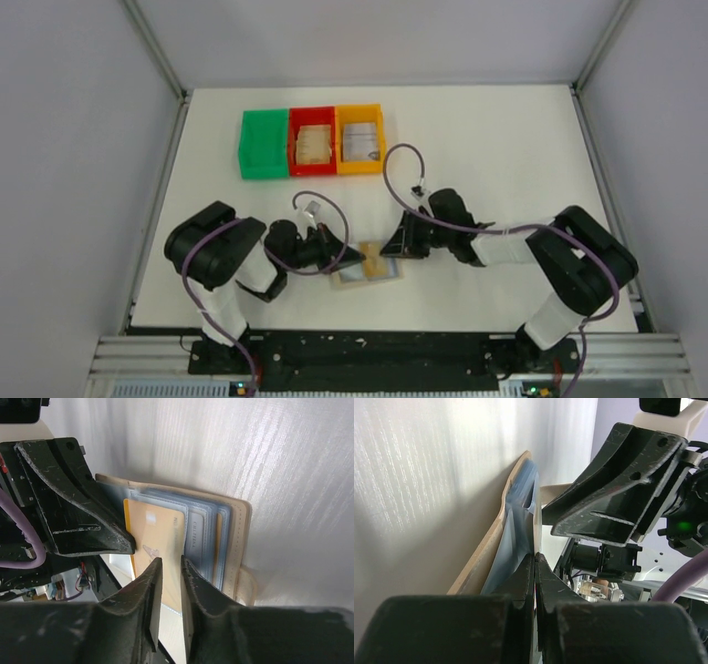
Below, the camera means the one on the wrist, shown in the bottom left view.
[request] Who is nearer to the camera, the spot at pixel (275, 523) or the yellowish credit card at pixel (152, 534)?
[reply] It's the spot at pixel (275, 523).
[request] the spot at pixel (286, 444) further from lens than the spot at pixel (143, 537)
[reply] no
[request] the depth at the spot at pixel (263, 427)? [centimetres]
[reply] That's 10.1 centimetres.
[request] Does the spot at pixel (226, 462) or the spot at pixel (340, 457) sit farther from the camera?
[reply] The spot at pixel (226, 462) is more distant.
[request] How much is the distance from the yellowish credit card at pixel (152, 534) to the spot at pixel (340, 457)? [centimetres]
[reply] roughly 11.6 centimetres
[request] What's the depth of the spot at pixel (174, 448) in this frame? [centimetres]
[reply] Its depth is about 15.4 centimetres.
